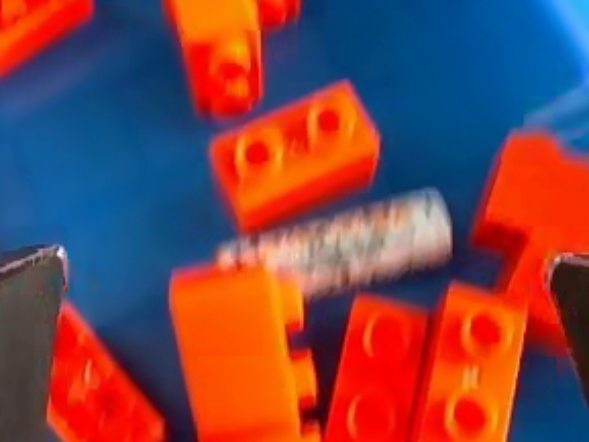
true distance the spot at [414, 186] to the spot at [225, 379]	2.4 inches
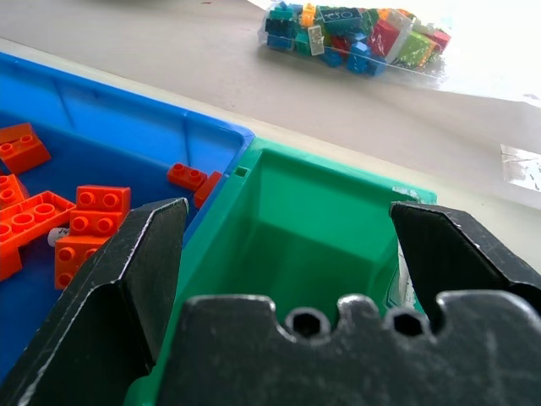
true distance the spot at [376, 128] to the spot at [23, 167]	12.5 inches
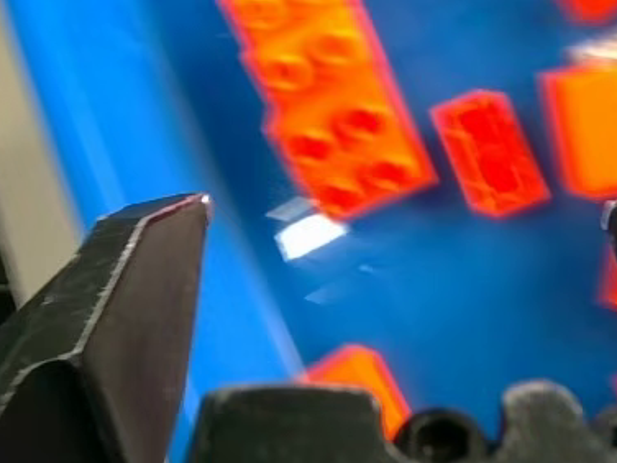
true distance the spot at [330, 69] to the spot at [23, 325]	4.5 inches
